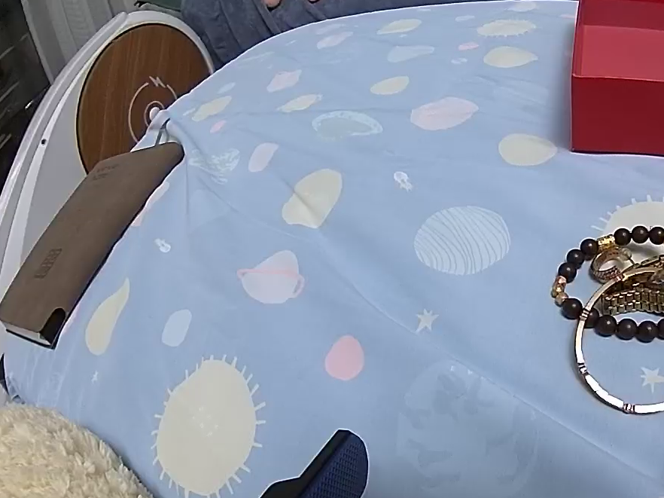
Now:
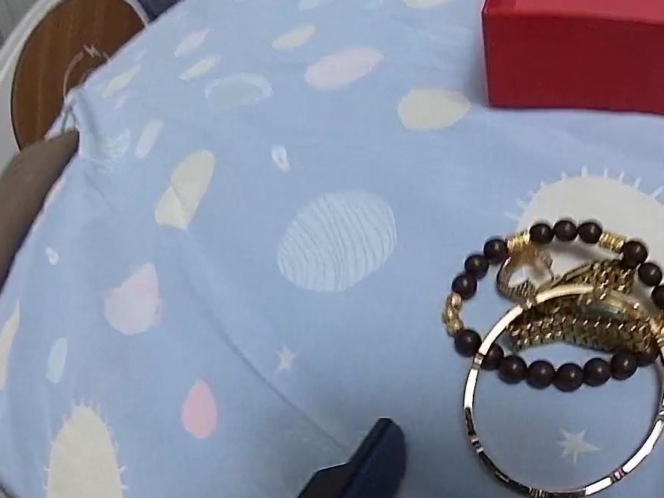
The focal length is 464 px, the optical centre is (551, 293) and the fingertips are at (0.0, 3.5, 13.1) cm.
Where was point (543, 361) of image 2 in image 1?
[628, 319]
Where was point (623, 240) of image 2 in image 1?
out of view
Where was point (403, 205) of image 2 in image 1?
[513, 218]
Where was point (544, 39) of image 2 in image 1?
[616, 100]
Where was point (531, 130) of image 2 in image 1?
[607, 168]
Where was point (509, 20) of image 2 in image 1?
[586, 83]
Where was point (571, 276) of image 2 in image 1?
[645, 263]
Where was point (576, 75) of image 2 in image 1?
[639, 127]
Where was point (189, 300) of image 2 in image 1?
[330, 278]
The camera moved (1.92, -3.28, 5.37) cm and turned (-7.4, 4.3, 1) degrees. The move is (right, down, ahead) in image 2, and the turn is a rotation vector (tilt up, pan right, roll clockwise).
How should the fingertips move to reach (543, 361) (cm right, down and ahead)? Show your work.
Match in image 1: (628, 319)
Lens distortion: small
Without the rotation = (628, 319) rotated by (7.4, -4.3, -1) degrees = (593, 258)
Disparity in y = 258 - 361 = -103 px
Pixels from centre = 258 - 293 = -35 px
Depth = (focal length * move down - pixels from centre * move ahead) / disparity = (464 * (-3.28) - (-35) * 5.37) / (-103) = (-1521.92 - (-187.95)) / (-103) = -1333.97 / (-103) = 13.0 cm
Right of the camera = (x - centre x) * depth / focal length = (543 - 551) * 13.0 / 464 = -0.2 cm
Down from the camera = (y - centre y) * depth / focal length = (361 - 293) * 13.0 / 464 = 1.9 cm
From the fingertips = (right, down, depth) - fingertips = (-0.2, 1.9, 13.0) - (0.0, 3.5, 13.1) = (-0.2, -1.6, -0.1) cm
Between the fingers? maybe
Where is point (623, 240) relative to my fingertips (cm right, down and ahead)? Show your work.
Match in image 1: out of view, so can't triangulate
Estimated depth: about 14.9 cm
Right of the camera = (x - centre x) * depth / focal length = (623 - 551) * 14.9 / 464 = 2.3 cm
Down from the camera = (y - centre y) * depth / focal length = (240 - 293) * 14.9 / 464 = -1.7 cm
From the fingertips = (right, down, depth) - fingertips = (2.3, -1.7, 14.9) - (0.0, 3.5, 13.1) = (2.3, -5.2, 1.8) cm
Between the fingers? no
